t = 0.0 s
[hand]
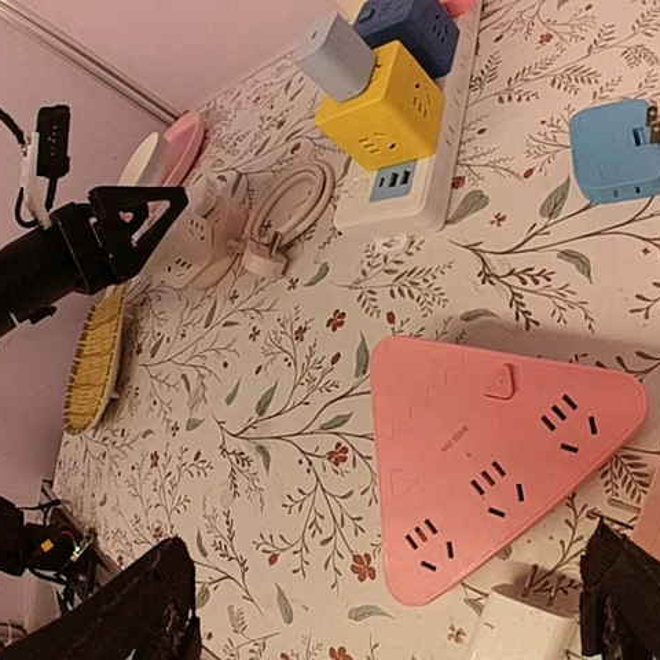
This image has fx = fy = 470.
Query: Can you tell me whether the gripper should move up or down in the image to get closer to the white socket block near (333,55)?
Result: Up.
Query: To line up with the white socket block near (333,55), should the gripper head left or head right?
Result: Left.
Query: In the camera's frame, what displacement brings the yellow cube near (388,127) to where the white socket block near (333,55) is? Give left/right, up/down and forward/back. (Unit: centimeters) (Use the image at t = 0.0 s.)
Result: Left by 3.2 cm, up by 3.1 cm and back by 3.6 cm.
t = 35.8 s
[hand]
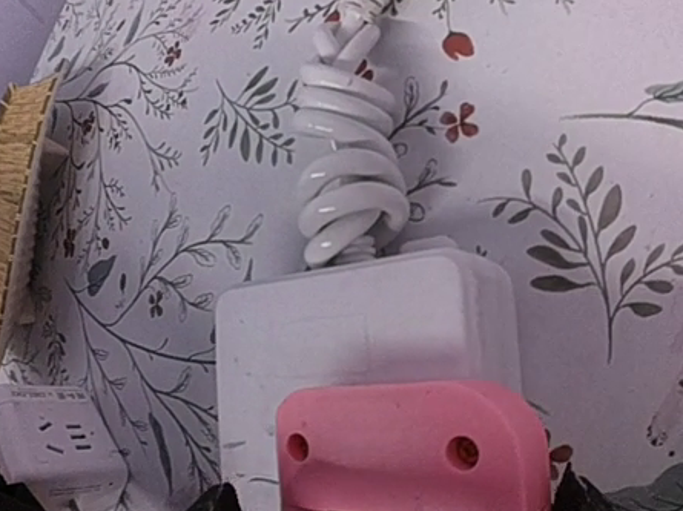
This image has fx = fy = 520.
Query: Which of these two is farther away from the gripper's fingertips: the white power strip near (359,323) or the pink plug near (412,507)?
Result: The white power strip.
